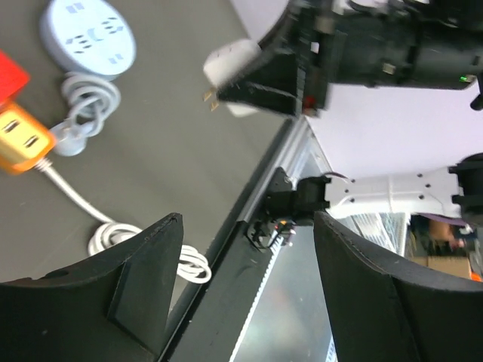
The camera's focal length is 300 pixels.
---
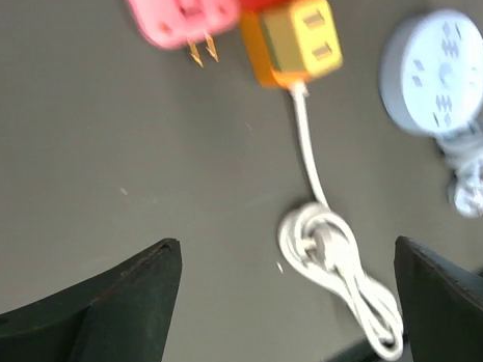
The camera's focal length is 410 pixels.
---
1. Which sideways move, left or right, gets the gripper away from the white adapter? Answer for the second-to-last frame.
Right
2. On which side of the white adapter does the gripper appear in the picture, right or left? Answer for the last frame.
Left
